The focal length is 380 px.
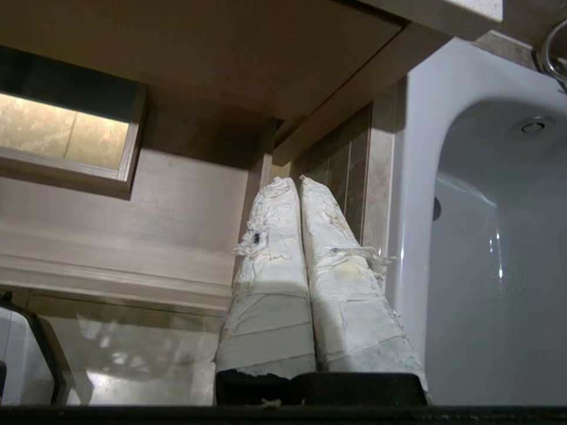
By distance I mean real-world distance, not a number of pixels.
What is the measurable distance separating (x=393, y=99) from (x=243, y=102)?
0.257 meters

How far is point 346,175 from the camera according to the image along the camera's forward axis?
0.669m

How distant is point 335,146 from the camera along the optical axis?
2.410 feet

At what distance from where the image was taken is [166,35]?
49.4 cm

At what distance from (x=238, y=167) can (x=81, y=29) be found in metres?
0.435

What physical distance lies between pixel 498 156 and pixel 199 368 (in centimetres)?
93.6

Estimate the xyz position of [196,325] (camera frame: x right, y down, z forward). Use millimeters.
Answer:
(-238, 308, 1022)

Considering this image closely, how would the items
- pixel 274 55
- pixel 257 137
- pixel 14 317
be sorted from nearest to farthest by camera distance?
pixel 274 55, pixel 14 317, pixel 257 137

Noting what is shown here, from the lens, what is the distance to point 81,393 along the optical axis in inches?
35.47

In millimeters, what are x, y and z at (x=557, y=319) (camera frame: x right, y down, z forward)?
(653, 256, 930)

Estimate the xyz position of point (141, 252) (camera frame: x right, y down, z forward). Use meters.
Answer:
(-0.291, 0.083, 0.766)

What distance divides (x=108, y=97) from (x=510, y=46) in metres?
0.843

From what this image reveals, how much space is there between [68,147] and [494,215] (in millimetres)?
1123

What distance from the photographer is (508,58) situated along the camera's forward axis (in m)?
0.768

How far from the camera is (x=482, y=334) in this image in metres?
1.043

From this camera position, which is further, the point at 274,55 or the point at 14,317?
the point at 14,317

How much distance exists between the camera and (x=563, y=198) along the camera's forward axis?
3.141ft

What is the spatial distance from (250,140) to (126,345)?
0.607 meters

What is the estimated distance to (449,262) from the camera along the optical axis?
1.068 meters

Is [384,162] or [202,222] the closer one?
[384,162]

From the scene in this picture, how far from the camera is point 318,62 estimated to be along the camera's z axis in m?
0.525

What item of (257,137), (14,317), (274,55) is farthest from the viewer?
(257,137)

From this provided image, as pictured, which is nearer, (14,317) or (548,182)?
(14,317)
